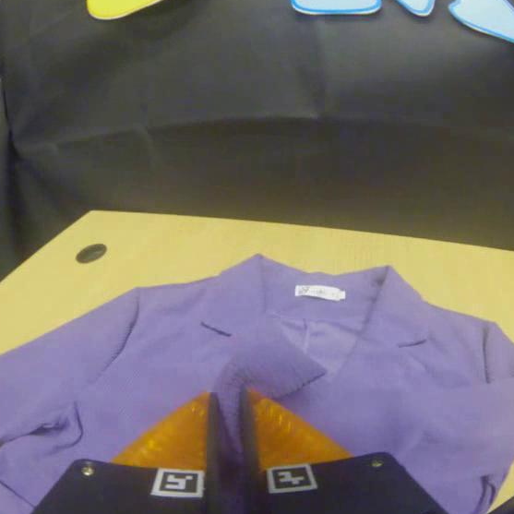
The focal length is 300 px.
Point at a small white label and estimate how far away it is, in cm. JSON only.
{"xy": [320, 292], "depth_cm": 29.5}
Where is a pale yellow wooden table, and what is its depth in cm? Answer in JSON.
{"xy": [460, 275], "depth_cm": 28.7}
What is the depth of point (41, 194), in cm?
65.4
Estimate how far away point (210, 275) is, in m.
0.36
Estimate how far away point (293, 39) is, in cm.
26.0
